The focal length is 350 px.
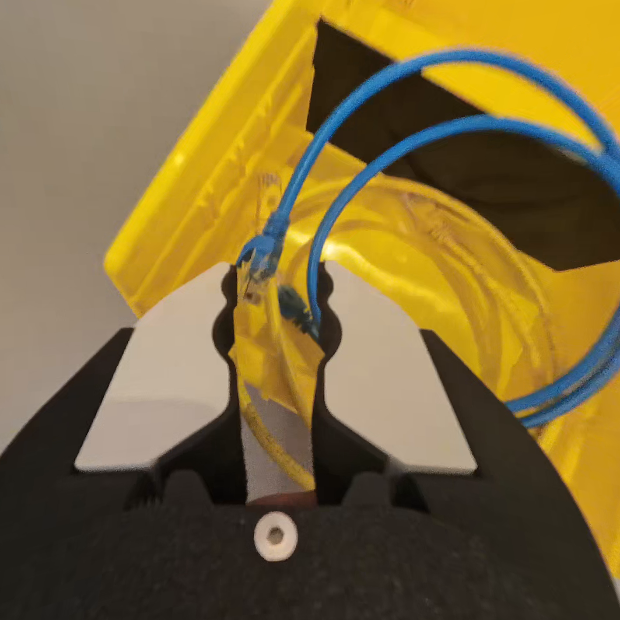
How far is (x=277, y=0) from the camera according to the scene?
11.9cm

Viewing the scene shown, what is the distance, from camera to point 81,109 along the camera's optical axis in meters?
0.20

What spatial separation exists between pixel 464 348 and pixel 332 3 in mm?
195

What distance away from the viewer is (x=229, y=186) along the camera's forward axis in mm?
153

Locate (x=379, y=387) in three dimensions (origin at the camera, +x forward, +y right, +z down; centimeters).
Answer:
(7.9, 1.5, 1.7)

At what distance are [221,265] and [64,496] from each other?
0.250 feet

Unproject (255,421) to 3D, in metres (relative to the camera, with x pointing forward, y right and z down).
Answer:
(0.142, -0.023, 0.044)

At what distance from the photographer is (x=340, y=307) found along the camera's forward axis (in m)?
0.10

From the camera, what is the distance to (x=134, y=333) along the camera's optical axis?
0.09m

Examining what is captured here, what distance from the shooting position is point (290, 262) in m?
0.21

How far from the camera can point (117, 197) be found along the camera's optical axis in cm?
20.2

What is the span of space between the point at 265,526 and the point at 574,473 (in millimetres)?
175

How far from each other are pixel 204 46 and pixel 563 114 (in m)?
0.25

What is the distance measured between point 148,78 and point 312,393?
0.22 metres

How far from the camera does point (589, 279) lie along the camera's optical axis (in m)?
0.22

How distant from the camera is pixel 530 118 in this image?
0.25 metres

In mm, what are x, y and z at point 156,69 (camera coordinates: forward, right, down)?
(215, -101, -158)

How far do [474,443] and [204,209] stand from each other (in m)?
0.12
